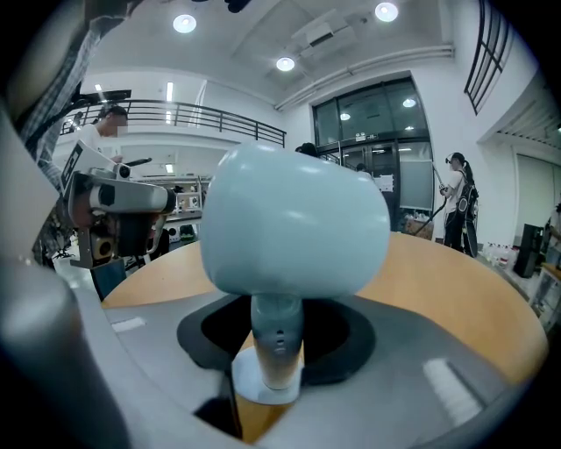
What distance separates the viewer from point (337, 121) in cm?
221.0

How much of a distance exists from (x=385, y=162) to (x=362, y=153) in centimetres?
45.9

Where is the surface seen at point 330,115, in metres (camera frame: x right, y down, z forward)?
(1.019, -2.291, 2.273)

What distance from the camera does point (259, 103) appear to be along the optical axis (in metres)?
2.373

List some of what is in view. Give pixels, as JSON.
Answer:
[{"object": "fan", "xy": [294, 227]}]

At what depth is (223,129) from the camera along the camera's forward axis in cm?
198.0

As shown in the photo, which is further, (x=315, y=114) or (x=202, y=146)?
(x=315, y=114)

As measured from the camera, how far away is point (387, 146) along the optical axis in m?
1.774

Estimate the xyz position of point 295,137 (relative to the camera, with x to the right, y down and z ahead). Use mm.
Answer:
(312, -1984, 2753)

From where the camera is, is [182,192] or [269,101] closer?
[182,192]

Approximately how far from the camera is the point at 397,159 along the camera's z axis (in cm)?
171.5

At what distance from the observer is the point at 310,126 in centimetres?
245.1

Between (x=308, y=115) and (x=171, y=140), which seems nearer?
(x=171, y=140)

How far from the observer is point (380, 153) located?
1.891 meters

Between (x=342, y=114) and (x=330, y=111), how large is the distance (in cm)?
28.8

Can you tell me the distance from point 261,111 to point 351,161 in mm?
2240

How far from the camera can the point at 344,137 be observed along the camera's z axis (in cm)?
223.1

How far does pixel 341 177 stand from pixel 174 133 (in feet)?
7.979
